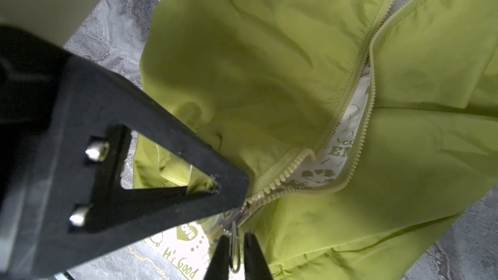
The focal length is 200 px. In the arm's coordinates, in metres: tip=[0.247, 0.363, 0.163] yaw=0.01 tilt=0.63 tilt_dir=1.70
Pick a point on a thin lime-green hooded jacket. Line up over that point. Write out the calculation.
Thin lime-green hooded jacket: pixel (270, 52)
Going straight down, the gripper lands at: (245, 202)
Error right in the picture ~ 0.032 m
Error up in the picture ~ 0.163 m
Picture right, in the arm's axes = (cos(yaw), sin(yaw)) = (cos(0.01), sin(0.01)) = (1.000, 0.010)
Picture up, in the arm's axes = (-sin(yaw), cos(yaw)) = (-0.010, 1.000)
Move = error right * picture right + error up * picture up = 0.032 * (1.000, 0.010) + 0.163 * (-0.010, 1.000) = (0.030, 0.163) m
Goal = tip + move = (0.247, 0.363) + (0.030, 0.163) = (0.277, 0.526) m
Distance to move = sqrt(0.030**2 + 0.163**2) = 0.166 m
Lined up to begin with (within 0.02 m)? 0.166 >= 0.02, so no
